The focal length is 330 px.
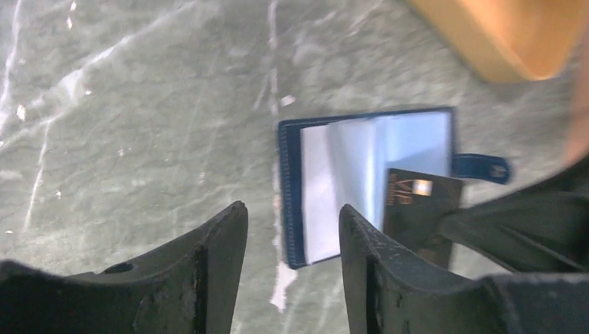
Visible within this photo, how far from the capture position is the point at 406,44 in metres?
0.251

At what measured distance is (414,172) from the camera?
0.784 feet

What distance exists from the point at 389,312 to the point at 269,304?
7.74 inches

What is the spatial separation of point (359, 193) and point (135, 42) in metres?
0.172

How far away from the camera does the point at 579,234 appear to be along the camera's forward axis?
177 millimetres

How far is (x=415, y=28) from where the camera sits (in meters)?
0.252

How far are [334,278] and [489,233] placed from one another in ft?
0.374

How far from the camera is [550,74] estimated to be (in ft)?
0.815

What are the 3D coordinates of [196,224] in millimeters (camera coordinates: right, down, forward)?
(-62, 37, 213)

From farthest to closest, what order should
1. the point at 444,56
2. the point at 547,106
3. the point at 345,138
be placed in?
the point at 547,106, the point at 444,56, the point at 345,138

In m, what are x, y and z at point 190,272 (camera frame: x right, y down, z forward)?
(-0.024, 0.024, 0.077)

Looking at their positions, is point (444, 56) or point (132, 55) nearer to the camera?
point (132, 55)

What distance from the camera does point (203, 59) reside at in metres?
0.202

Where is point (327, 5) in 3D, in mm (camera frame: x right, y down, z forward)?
(22, -109, 225)

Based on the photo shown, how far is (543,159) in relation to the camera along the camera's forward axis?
32.6 cm

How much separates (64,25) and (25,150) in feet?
0.224

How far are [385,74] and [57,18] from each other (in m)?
0.204

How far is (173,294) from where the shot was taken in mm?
68

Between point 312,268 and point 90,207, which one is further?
point 312,268

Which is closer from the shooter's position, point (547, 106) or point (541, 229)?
point (541, 229)

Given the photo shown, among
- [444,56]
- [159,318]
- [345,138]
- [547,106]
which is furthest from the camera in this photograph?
[547,106]

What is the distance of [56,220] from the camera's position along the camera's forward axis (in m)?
0.186

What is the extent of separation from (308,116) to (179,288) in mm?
174
